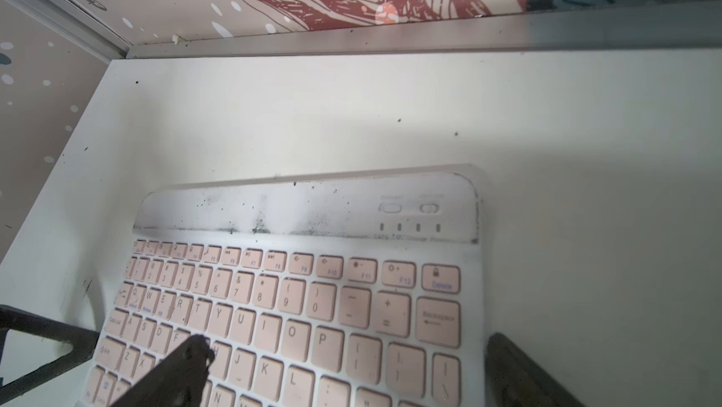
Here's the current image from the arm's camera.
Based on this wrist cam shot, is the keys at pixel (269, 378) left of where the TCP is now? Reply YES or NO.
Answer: YES.
